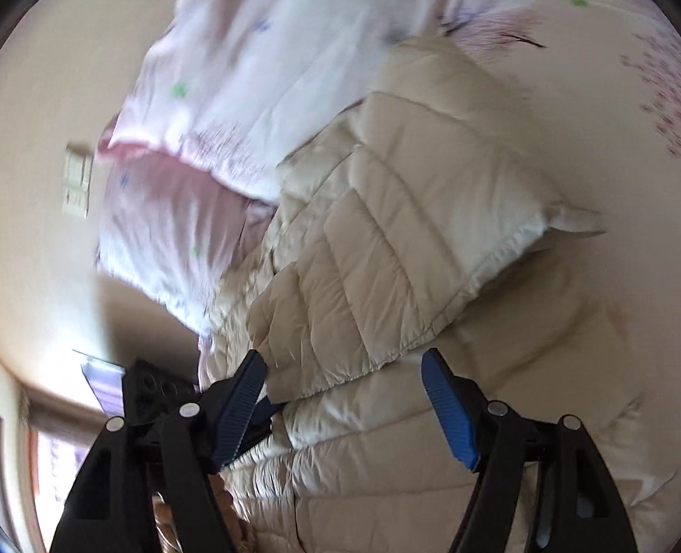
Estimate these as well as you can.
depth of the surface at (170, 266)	45.6 centimetres
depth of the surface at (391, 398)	13.3 centimetres
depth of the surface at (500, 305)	10.4 centimetres
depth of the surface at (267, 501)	19.9 centimetres
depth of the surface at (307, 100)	26.1 centimetres
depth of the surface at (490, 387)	9.7 centimetres
